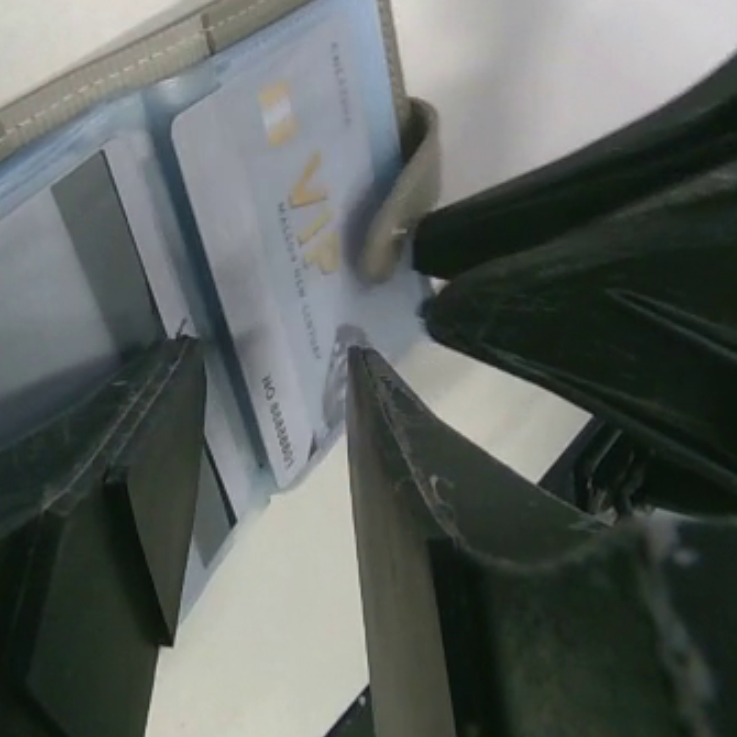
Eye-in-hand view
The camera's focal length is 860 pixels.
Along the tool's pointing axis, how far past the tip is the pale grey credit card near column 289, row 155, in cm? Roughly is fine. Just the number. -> 4
